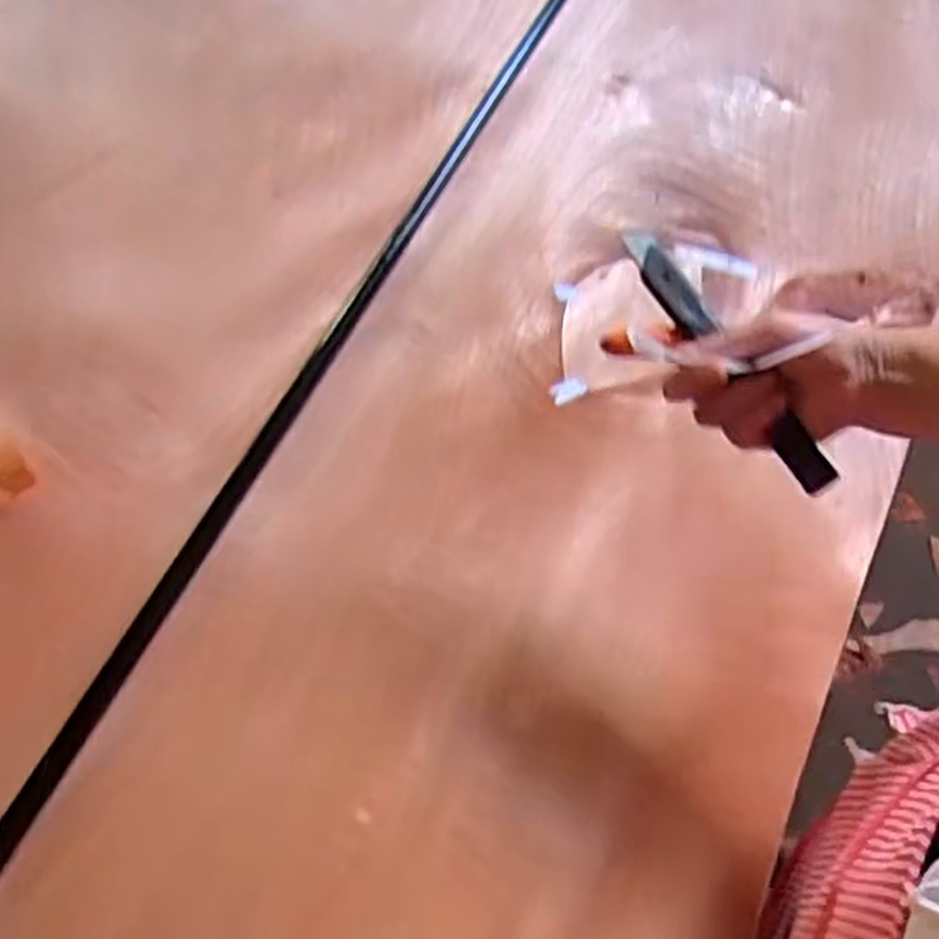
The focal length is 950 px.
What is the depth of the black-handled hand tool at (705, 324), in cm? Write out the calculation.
Edge pixels: (630, 233), (825, 488)
Physical span across the line of sight ≈ 17.8 cm
Apparent span = √((825 - 630)² + (488 - 233)²) = 321 px
Depth = focal length · physical span / apparent span = 950 · 17.8 / 321 = 52.7 cm
